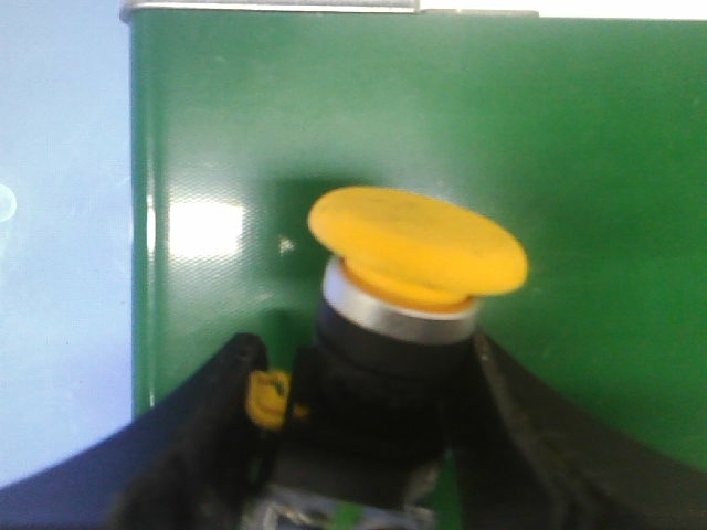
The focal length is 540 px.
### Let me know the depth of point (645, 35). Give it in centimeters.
15.2 cm

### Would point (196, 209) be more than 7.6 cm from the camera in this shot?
yes

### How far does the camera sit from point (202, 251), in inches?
5.9 in

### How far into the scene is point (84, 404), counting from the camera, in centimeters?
21.2 cm

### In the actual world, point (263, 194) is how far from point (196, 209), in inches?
0.7 in

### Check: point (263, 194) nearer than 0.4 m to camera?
yes

